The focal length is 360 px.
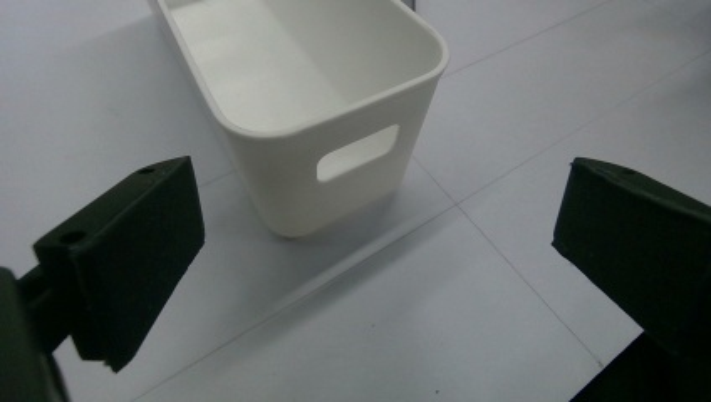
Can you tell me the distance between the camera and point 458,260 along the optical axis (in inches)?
7.79

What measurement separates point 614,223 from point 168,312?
0.608 ft

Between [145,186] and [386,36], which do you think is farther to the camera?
[386,36]

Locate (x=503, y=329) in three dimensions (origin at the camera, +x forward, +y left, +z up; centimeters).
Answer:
(17.9, -7.4, -6.4)

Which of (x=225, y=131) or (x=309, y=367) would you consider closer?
(x=225, y=131)

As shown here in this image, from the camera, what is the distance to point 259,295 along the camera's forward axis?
0.603ft

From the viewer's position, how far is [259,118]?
247 mm

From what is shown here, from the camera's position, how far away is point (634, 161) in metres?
0.24

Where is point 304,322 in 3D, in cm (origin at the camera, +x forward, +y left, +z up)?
(17.7, 2.4, -6.0)

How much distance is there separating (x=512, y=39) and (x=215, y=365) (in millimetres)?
322

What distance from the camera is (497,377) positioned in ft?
0.55

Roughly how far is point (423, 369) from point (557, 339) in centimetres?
6.9

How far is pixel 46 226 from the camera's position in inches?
7.85

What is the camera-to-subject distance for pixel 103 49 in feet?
0.93

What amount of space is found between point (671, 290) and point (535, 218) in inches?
6.43

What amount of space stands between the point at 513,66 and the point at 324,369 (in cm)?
26.1

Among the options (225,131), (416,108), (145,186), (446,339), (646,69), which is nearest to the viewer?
(145,186)

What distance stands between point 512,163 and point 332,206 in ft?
0.42

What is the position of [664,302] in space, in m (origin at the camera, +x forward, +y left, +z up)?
(0.062, -0.053, -0.018)

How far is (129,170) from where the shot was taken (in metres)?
0.22

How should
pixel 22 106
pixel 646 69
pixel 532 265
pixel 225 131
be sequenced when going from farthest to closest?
pixel 646 69
pixel 22 106
pixel 532 265
pixel 225 131

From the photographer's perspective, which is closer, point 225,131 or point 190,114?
point 225,131

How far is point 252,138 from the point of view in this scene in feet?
0.39
